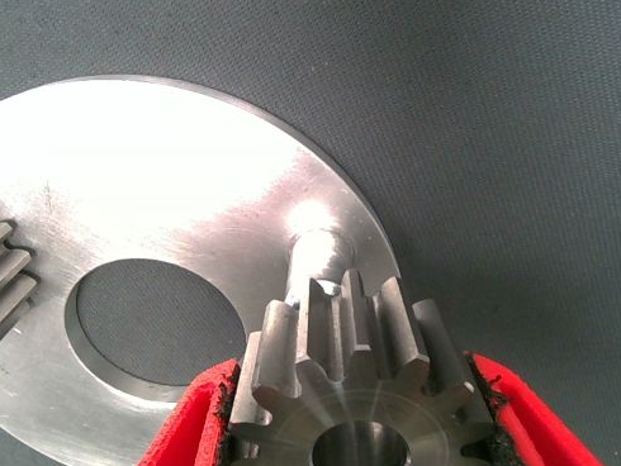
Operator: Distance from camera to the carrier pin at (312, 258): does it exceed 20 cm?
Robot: no
